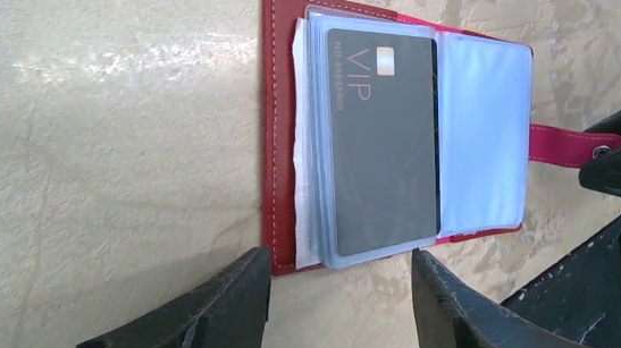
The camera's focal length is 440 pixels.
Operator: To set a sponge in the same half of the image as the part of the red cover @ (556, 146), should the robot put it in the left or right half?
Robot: Right
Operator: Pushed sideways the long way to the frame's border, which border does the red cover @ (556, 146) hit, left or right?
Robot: Left
